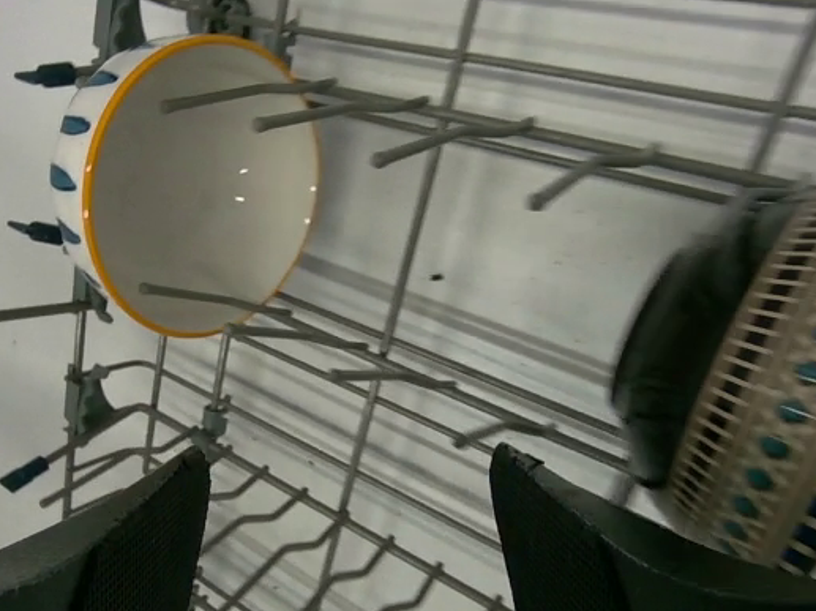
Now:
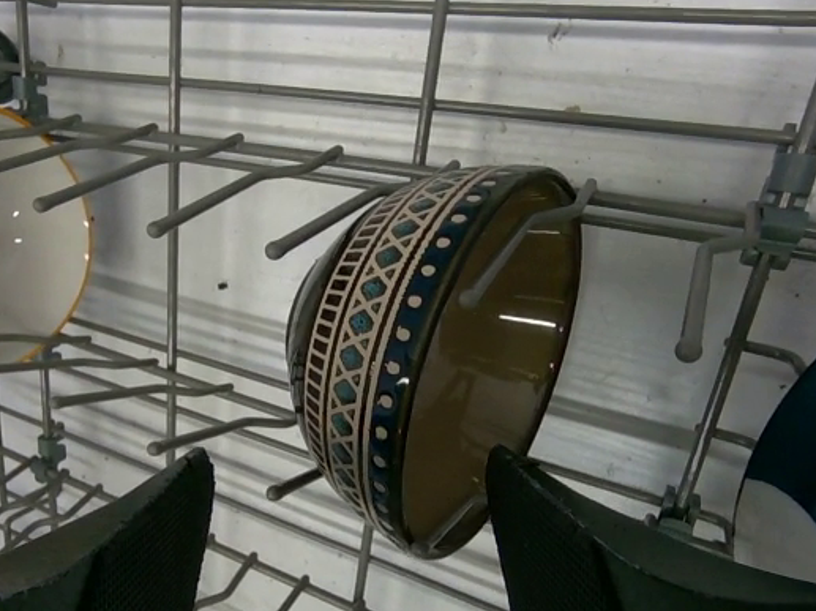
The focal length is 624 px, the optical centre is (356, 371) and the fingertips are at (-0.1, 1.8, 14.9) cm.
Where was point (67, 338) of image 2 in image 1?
[266, 309]
